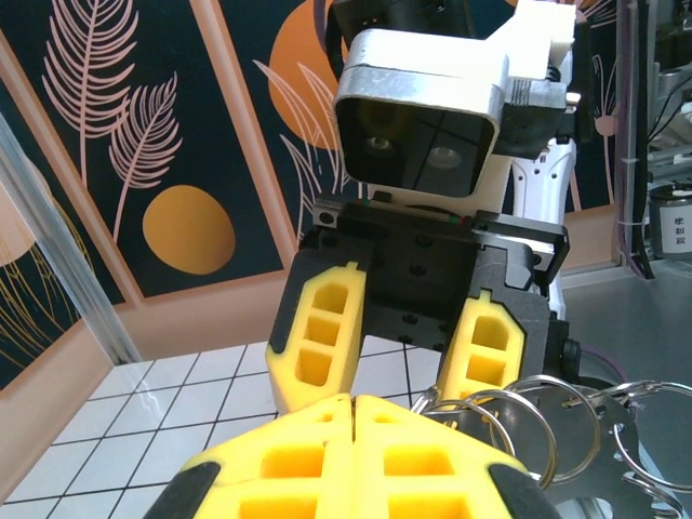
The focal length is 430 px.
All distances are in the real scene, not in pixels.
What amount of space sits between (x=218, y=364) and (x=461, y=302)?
708 millimetres

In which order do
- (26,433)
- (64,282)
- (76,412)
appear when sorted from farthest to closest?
(64,282), (76,412), (26,433)

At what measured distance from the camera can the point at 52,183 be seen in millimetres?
780

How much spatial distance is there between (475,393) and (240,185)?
69.5 cm

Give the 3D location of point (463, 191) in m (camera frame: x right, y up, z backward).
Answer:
(0.038, 0.022, -0.136)

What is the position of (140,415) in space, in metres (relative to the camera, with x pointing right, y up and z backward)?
(-0.343, -0.258, -0.713)

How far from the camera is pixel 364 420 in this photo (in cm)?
7.8

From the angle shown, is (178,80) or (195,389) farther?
(195,389)

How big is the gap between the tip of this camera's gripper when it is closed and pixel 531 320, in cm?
7.4

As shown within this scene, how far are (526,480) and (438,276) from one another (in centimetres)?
10.9

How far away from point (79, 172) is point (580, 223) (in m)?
0.896

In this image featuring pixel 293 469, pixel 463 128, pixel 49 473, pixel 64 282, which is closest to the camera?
pixel 293 469

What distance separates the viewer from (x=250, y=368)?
2.483 feet

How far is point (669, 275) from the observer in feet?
2.274

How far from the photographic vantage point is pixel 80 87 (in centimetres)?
70.4

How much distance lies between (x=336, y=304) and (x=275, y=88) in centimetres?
61.6

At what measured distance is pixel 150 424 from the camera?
27.04 inches

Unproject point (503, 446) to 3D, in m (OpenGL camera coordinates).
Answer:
(0.044, -0.051, -0.117)

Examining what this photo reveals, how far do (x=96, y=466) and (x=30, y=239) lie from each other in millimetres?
431

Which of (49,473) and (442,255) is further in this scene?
(49,473)

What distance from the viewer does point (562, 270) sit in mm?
770

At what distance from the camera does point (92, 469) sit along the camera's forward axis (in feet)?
2.058

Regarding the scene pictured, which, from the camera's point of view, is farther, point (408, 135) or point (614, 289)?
point (614, 289)

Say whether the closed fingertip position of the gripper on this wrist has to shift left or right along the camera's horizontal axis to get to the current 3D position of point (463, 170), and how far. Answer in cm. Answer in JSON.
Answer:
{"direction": "right", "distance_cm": 3.4}

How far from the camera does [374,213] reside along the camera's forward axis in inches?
6.44

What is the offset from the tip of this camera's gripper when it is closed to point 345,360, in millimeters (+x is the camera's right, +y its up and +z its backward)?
(-1, 3, -42)

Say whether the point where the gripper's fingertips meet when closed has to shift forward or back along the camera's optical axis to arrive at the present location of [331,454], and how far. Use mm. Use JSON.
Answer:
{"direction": "back", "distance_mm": 26}
